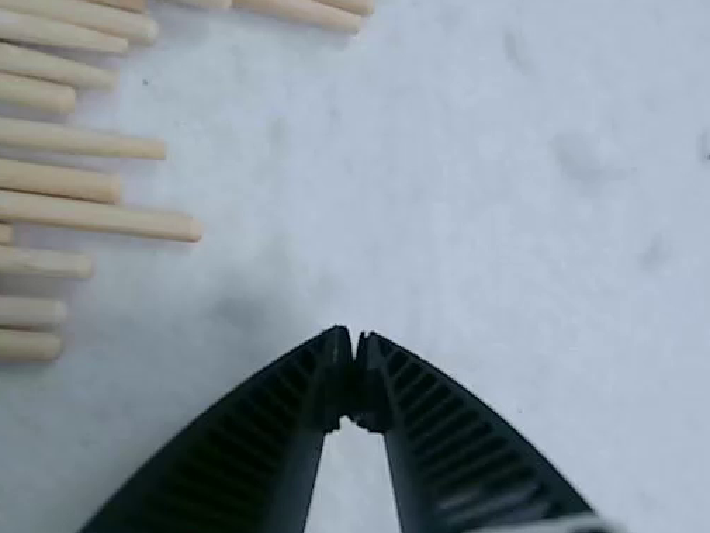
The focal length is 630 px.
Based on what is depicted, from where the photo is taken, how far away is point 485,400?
16.4 centimetres

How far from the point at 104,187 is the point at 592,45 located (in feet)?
0.446

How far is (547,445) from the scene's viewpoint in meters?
0.168

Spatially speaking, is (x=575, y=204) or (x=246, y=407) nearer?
(x=246, y=407)

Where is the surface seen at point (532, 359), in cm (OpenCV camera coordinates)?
(4.8, 2.5, 16.8)

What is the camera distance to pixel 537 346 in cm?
16.9

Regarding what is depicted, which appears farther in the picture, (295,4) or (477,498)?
(295,4)

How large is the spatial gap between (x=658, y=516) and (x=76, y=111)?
18.3cm

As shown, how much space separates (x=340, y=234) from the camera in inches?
6.18

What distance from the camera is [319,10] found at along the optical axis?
154 mm

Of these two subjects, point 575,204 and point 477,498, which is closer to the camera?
point 477,498

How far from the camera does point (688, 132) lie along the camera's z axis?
0.184m

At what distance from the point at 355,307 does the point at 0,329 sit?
0.245ft

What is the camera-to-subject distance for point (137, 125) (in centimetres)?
14.8

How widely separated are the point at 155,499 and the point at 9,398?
6.3cm

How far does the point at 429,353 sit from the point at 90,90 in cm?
9.9

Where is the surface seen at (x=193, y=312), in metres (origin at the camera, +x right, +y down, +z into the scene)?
(-0.036, 0.011, 0.147)

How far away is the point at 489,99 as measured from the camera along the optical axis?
0.171 metres

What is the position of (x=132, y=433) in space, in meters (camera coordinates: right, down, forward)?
(-0.048, 0.036, 0.141)

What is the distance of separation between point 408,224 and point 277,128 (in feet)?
0.130

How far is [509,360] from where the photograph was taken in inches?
6.55
